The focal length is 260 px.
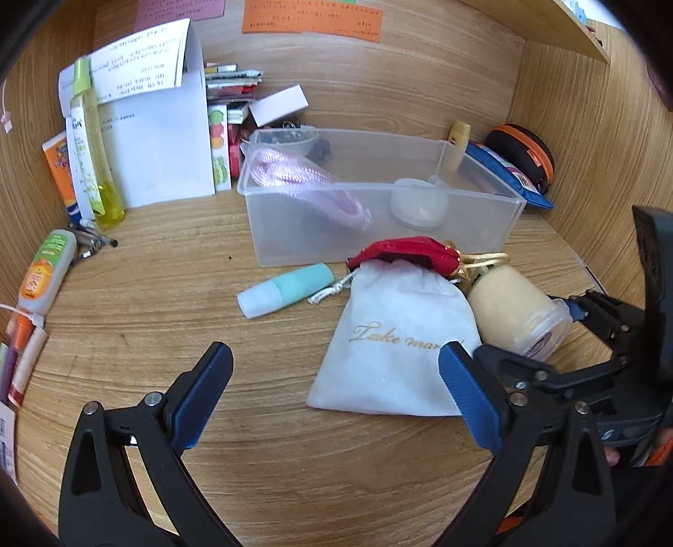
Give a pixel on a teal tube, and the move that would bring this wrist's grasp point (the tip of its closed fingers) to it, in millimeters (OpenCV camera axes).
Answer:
[286, 290], offset (-35, -23, 46)

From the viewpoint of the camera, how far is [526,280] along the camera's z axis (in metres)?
0.15

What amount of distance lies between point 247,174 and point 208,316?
10.4cm

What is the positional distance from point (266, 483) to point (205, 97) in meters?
0.32

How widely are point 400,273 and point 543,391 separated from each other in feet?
0.36

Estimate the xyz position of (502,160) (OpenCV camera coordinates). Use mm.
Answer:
(283, -193, 349)

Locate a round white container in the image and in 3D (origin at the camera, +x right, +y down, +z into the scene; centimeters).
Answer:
(417, 206), at (6.1, -5.1, 18.8)

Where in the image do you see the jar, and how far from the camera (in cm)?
(513,307), 13.4 cm

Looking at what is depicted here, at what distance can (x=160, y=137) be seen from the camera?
8.39 inches

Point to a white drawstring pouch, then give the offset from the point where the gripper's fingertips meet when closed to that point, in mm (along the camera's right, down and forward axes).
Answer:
(396, 337), offset (31, -1, 3)

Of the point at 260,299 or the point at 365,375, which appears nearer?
the point at 365,375

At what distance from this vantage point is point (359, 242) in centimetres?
20.8

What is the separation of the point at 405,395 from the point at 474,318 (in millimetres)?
76

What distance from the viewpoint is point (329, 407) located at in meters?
0.13

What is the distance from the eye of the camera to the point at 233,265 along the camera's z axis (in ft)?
0.67

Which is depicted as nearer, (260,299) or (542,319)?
(542,319)

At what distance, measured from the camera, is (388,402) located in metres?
0.12

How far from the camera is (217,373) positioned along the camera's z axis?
0.09 metres

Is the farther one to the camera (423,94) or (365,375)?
(423,94)

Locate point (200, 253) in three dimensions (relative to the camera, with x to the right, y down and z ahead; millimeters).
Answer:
(-123, -18, 211)

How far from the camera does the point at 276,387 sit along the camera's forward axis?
0.14 m

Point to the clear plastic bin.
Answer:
(308, 234)

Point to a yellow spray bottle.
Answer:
(91, 147)
